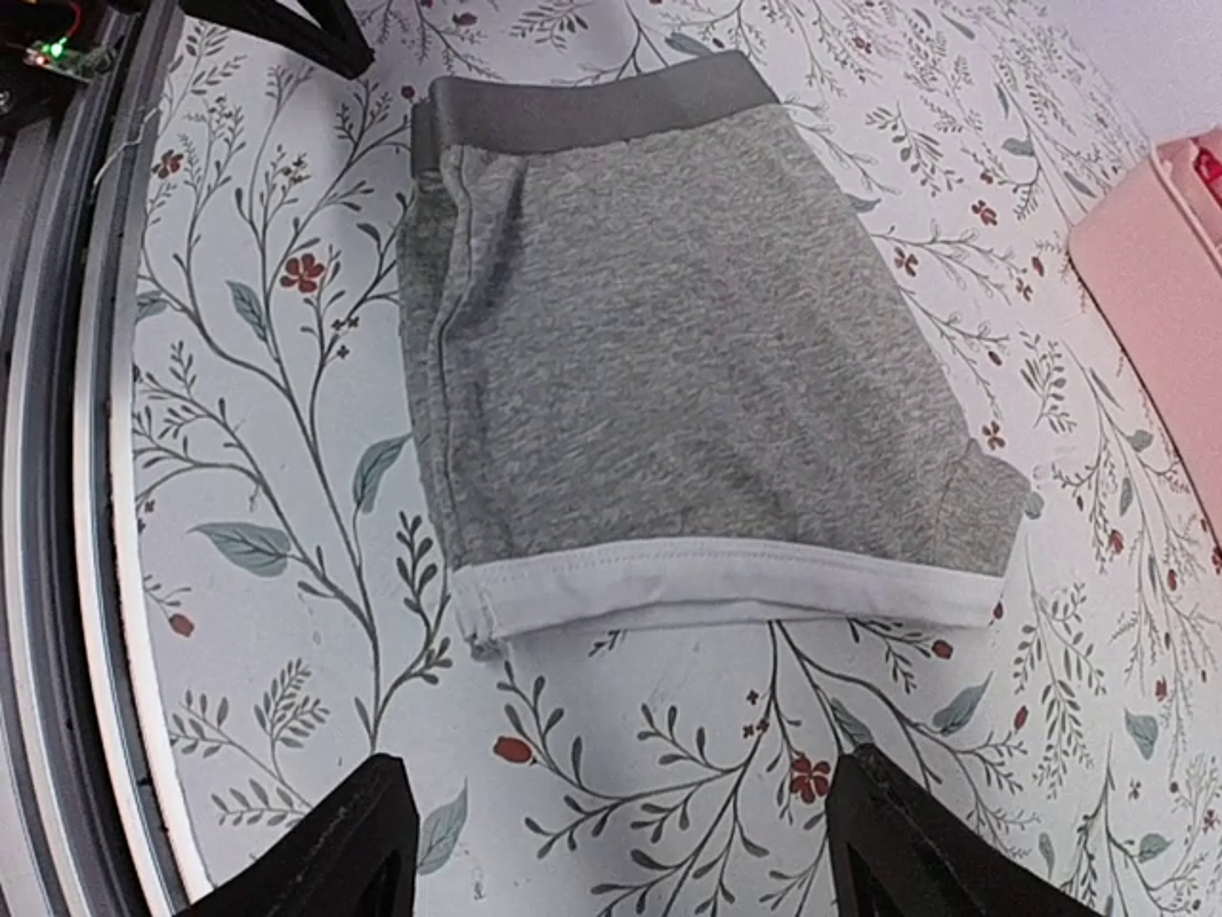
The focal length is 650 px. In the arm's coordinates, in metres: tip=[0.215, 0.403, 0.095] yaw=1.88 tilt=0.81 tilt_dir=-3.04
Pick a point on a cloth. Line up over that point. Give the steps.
Cloth: at (690, 419)
Where the gripper would land: (562, 741)
Error right in the picture ≈ 0.038 m
Error up in the picture ≈ 0.095 m
Picture right, in the arm's axes = (cos(yaw), sin(yaw)) = (cos(1.88), sin(1.88)) = (-0.304, 0.953)
Picture up, in the arm's axes = (-sin(yaw), cos(yaw)) = (-0.953, -0.304)
Move = error right × picture right + error up × picture up = 0.038 × (-0.304, 0.953) + 0.095 × (-0.953, -0.304) = (-0.102, 0.007) m
Target = tip + move = (0.215, 0.403) + (-0.102, 0.007) = (0.113, 0.410) m
Length of the move = √((-0.102)² + 0.007²) = 0.102 m
Lined up before the move (within 0.02 m)? 0.102 ≥ 0.02, so no
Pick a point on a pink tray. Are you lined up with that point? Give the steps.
Pink tray: at (1142, 256)
Where the gripper would land: (562, 741)
Error right in the picture ≈ 0.275 m
Error up in the picture ≈ 0.183 m
Picture right, in the arm's axes = (cos(yaw), sin(yaw)) = (cos(1.88), sin(1.88)) = (-0.304, 0.953)
Picture up, in the arm's axes = (-sin(yaw), cos(yaw)) = (-0.953, -0.304)
Move = error right × picture right + error up × picture up = 0.275 × (-0.304, 0.953) + 0.183 × (-0.953, -0.304) = (-0.258, 0.206) m
Target = tip + move = (0.215, 0.403) + (-0.258, 0.206) = (-0.043, 0.609) m
Length of the move = √((-0.258)² + 0.206²) = 0.330 m
Lined up (within 0.02 m)? 0.330 ≥ 0.02, so no
